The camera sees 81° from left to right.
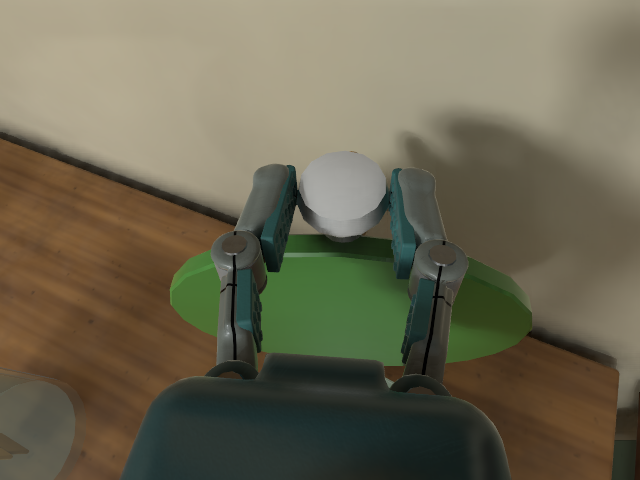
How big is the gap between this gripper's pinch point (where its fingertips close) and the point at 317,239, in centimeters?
2.5

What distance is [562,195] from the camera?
0.903ft

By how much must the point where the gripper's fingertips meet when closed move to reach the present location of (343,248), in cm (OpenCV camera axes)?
(0.2, 1.4, 1.7)

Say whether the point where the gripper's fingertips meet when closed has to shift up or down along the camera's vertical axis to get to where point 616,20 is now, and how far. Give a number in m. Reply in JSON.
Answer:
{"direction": "up", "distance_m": 0.091}

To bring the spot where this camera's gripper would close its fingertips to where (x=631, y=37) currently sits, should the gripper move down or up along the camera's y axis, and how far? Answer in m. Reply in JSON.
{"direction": "up", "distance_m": 0.085}

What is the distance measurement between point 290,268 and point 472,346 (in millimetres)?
139

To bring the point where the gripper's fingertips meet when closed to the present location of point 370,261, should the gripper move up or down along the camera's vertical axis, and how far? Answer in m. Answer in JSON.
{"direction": "down", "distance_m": 0.019}

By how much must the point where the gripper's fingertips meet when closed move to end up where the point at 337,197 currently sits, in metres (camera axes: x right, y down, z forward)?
(-0.001, -0.002, -0.004)

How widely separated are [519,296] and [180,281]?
0.15 m

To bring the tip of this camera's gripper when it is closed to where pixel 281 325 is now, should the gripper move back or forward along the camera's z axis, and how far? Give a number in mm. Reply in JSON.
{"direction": "forward", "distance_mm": 104}

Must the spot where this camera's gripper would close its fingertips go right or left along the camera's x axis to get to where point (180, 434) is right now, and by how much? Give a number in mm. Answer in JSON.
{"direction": "left", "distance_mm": 27}

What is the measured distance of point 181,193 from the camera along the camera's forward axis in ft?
1.91

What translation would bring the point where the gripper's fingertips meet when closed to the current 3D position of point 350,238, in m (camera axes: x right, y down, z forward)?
(0.004, 0.011, 0.017)

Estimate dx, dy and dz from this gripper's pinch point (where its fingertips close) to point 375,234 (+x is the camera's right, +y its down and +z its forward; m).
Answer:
(0.058, 0.005, 0.319)

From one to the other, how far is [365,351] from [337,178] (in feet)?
0.58

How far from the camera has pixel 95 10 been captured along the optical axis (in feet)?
1.03

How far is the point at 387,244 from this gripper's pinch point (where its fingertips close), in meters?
0.03

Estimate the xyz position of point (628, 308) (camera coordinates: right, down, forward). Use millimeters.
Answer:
(294, 65, 357)

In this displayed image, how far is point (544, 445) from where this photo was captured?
394mm

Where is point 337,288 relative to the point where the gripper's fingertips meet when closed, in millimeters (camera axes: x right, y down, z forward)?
(1, 32, 44)
